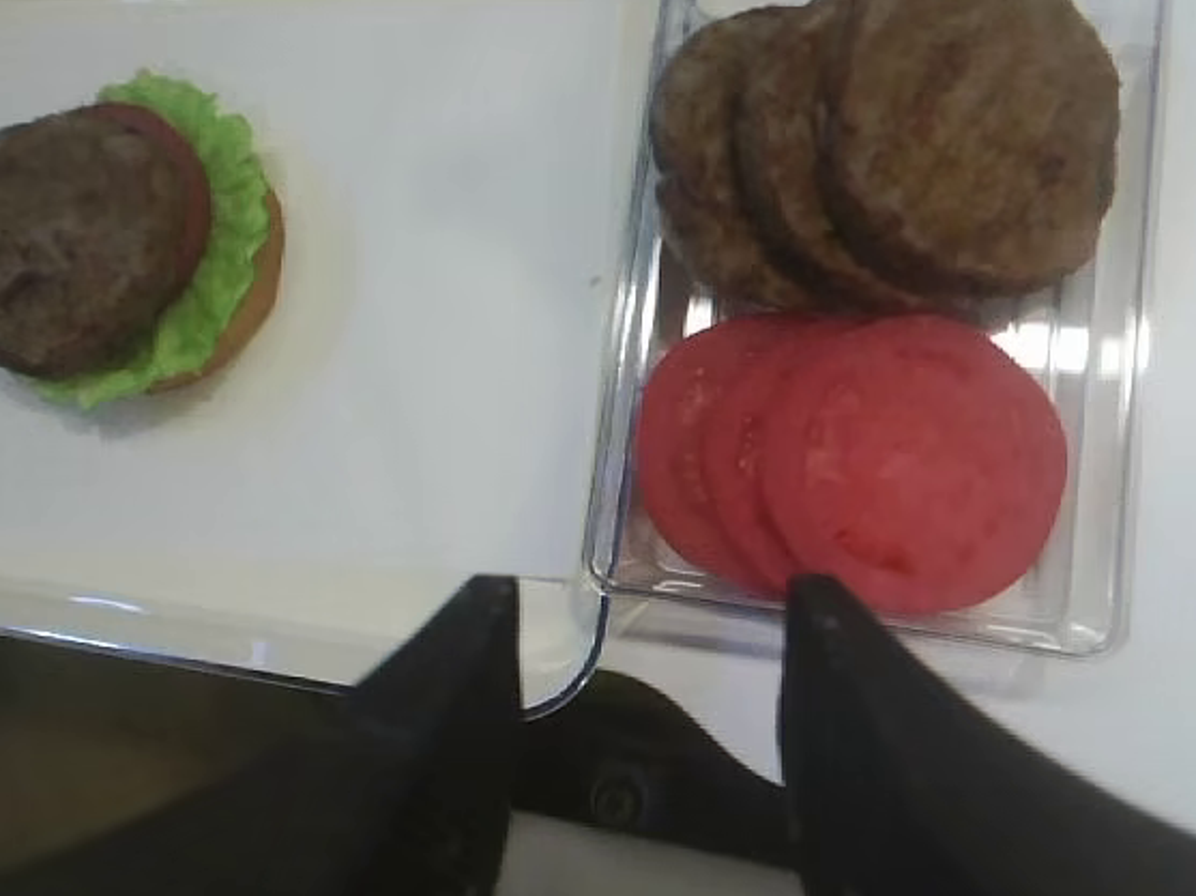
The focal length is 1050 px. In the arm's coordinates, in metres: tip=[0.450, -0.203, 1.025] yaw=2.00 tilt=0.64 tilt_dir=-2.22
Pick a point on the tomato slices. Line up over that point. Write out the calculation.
Tomato slices: pixel (853, 460)
Spot straight below the gripper: (874, 665)
Error right in the image ~ 0.001 m
Error up in the image ~ 0.055 m
Image right, in the arm's axes = (cos(yaw), sin(yaw)) = (cos(2.00), sin(2.00)) = (-0.416, 0.909)
Image up, in the arm's axes = (-sin(yaw), cos(yaw)) = (-0.909, -0.416)
Move = error right * image right + error up * image up = 0.001 * (-0.416, 0.909) + 0.055 * (-0.909, -0.416) = (-0.050, -0.022) m
Goal = tip + move = (0.450, -0.203) + (-0.050, -0.022) = (0.400, -0.225) m
Length of the move = sqrt((-0.050)**2 + (-0.022)**2) = 0.055 m
Already lined up (within 0.02 m)? 0.055 >= 0.02, so no
